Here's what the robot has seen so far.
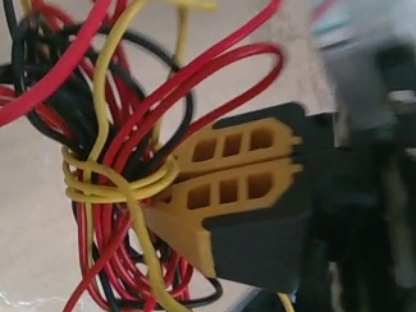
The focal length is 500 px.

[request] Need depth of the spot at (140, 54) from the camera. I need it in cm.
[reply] 38.6 centimeters
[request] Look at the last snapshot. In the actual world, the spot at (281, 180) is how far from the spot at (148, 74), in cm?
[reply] 24.1 centimeters
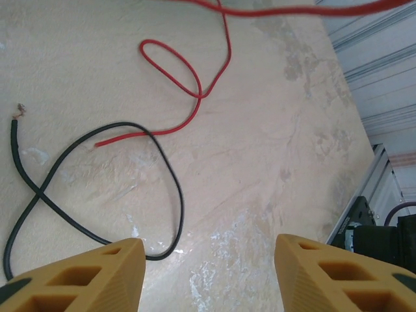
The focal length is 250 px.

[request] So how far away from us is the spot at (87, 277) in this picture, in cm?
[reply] 7.2 centimeters
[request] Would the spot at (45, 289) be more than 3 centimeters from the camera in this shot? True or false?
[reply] True
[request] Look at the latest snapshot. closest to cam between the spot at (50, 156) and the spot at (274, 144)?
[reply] The spot at (50, 156)
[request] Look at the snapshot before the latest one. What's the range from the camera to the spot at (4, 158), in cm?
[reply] 27.9 centimeters
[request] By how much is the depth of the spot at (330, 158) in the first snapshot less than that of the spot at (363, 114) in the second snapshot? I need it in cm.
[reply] 41.8 centimeters
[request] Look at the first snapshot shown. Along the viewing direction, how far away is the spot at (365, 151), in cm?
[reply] 17.5 centimeters
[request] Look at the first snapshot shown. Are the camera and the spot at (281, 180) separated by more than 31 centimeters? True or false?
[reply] False
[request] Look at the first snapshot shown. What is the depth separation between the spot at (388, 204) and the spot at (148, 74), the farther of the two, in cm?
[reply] 22.4 centimeters
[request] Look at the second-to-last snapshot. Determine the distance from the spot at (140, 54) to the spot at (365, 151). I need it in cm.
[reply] 24.9 centimeters
